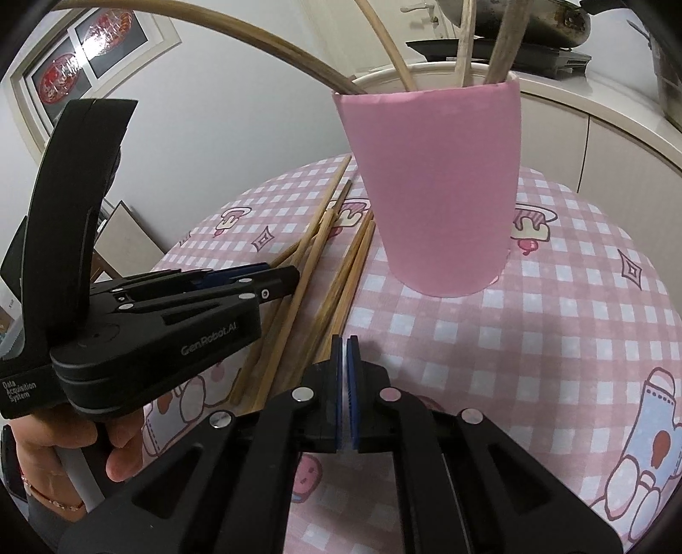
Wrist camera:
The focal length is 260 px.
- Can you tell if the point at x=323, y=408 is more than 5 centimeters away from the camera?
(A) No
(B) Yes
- B
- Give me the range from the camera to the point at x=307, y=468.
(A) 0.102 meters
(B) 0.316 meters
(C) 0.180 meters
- A
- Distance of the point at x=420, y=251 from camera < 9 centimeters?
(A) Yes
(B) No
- B
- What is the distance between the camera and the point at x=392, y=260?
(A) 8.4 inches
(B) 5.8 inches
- B
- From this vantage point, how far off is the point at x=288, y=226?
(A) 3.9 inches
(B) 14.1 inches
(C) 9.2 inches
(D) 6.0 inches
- C
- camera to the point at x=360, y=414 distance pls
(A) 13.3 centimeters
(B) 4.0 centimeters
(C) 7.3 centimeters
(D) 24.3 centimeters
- C
